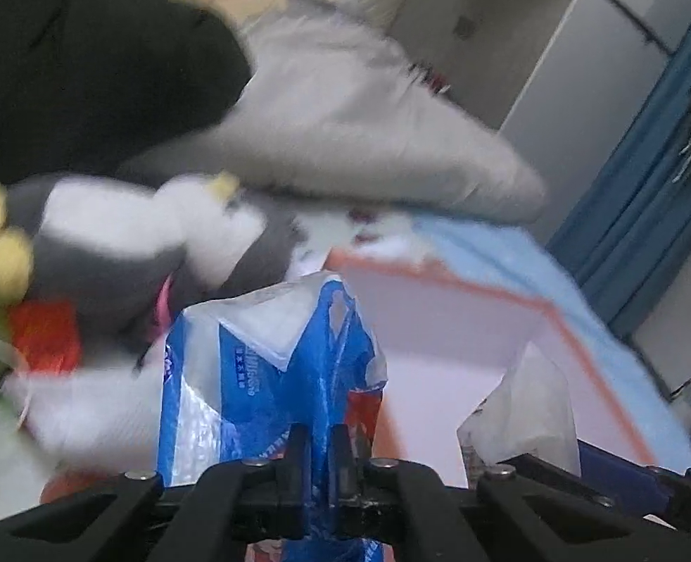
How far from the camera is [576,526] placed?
7.7cm

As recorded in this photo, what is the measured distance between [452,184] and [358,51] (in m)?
0.61

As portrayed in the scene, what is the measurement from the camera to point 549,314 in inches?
24.06

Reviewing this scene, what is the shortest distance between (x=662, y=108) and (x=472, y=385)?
84.40 inches

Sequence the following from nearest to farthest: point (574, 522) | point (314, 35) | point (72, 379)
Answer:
point (574, 522)
point (72, 379)
point (314, 35)

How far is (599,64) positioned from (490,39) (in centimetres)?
46.9

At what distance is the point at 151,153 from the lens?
572mm

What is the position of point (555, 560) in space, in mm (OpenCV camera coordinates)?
(30, 38, 62)

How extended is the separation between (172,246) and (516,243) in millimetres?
797

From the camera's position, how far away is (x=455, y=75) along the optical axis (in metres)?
2.17

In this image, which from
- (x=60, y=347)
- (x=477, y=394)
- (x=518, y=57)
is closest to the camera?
(x=60, y=347)

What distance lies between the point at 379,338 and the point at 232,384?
0.44 m

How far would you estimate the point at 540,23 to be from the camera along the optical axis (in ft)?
5.83

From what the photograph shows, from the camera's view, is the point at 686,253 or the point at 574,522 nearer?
the point at 574,522

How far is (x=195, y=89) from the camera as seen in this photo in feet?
1.80

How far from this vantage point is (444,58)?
2.13m

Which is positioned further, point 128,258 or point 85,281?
point 128,258

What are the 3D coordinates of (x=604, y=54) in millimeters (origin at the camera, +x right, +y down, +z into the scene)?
(1066, -937, 1832)

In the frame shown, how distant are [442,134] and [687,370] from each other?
1.74m

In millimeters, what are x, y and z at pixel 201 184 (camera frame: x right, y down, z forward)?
(-140, -95, 498)

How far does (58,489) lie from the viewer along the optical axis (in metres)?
0.31

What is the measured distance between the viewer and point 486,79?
203.0cm

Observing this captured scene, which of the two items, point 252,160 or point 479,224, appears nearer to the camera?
point 252,160
